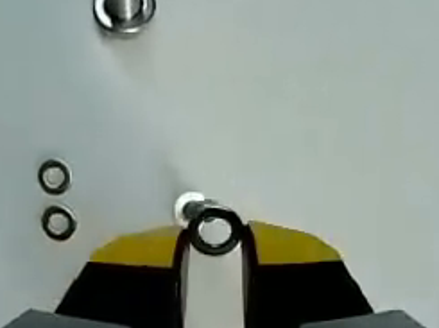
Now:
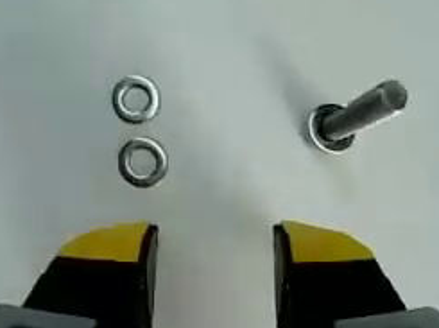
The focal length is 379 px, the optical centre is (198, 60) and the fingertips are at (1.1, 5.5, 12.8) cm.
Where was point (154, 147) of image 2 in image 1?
[68, 212]
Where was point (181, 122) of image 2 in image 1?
[87, 196]
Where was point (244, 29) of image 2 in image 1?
[143, 125]
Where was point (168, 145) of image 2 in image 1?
[77, 211]
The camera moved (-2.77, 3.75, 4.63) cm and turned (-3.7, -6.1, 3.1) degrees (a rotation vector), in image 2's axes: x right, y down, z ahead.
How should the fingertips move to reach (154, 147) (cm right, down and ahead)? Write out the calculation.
In image 1: (68, 212)
Lens distortion: too large to triangulate
Depth: about 14.4 cm
Right of the camera = (x - centre x) * depth / focal length = (154 - 198) * 14.4 / 379 = -1.7 cm
Down from the camera = (y - centre y) * depth / focal length = (147 - 60) * 14.4 / 379 = 3.3 cm
From the fingertips = (right, down, depth) - fingertips = (-1.7, 3.3, 14.4) - (1.1, 5.5, 12.8) = (-2.8, -2.2, 1.6) cm
Between the fingers? no
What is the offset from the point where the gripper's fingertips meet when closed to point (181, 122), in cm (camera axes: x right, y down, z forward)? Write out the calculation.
In image 1: (87, 196)
Lens distortion: too large to triangulate
Depth: about 14.8 cm
Right of the camera = (x - centre x) * depth / focal length = (181 - 198) * 14.8 / 379 = -0.7 cm
Down from the camera = (y - centre y) * depth / focal length = (122 - 60) * 14.8 / 379 = 2.4 cm
From the fingertips = (right, down, depth) - fingertips = (-0.7, 2.4, 14.8) - (1.1, 5.5, 12.8) = (-1.8, -3.1, 2.0) cm
Between the fingers? no
